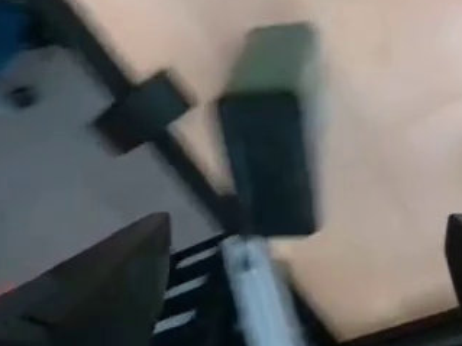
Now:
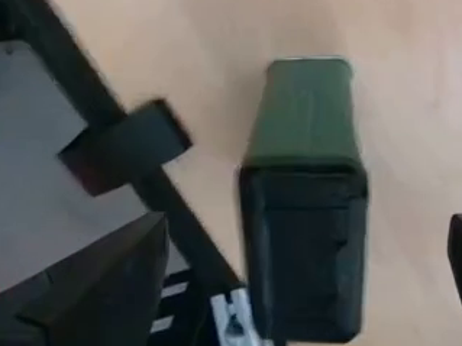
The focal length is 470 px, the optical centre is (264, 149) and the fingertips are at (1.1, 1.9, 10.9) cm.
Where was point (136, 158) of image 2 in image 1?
[147, 121]
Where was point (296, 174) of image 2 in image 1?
[255, 100]
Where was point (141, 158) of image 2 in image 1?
[151, 121]
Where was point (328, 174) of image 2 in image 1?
[281, 100]
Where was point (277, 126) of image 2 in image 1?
[243, 71]
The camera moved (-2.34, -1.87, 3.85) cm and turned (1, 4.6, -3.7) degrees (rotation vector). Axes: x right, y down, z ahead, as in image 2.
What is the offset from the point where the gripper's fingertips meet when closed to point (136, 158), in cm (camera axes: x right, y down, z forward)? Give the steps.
Same point in image 1: (147, 121)
Lens distortion: small
Without the rotation = (147, 121) rotated by (-1, -4.6, 3.7) degrees = (108, 120)
Disparity in y = 120 - 158 = -38 px
Pixels from centre = 120 - 149 = -29 px
Depth = (focal length * move down - pixels from centre * move ahead) / disparity = (470 * (-1.87) - (-29) * 3.85) / (-38) = (-878.9 - (-111.65)) / (-38) = -767.25 / (-38) = 20.2 cm
Right of the camera = (x - centre x) * depth / focal length = (136 - 264) * 20.2 / 470 = -5.5 cm
Down from the camera = (y - centre y) * depth / focal length = (158 - 149) * 20.2 / 470 = 0.4 cm
From the fingertips = (right, down, depth) - fingertips = (-5.5, 0.4, 20.2) - (1.1, 1.9, 10.9) = (-6.6, -1.5, 9.3) cm
Between the fingers? no
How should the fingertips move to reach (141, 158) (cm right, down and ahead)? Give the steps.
Same point in image 1: (151, 121)
Lens distortion: small
Without the rotation = (151, 121) rotated by (-1, -4.6, 3.7) degrees = (112, 120)
Disparity in y = 120 - 158 = -38 px
Pixels from centre = 120 - 149 = -29 px
Depth = (focal length * move down - pixels from centre * move ahead) / disparity = (470 * (-1.87) - (-29) * 3.85) / (-38) = (-878.9 - (-111.65)) / (-38) = -767.25 / (-38) = 20.2 cm
Right of the camera = (x - centre x) * depth / focal length = (141 - 264) * 20.2 / 470 = -5.3 cm
Down from the camera = (y - centre y) * depth / focal length = (158 - 149) * 20.2 / 470 = 0.4 cm
From the fingertips = (right, down, depth) - fingertips = (-5.3, 0.4, 20.2) - (1.1, 1.9, 10.9) = (-6.4, -1.5, 9.3) cm
Between the fingers? no
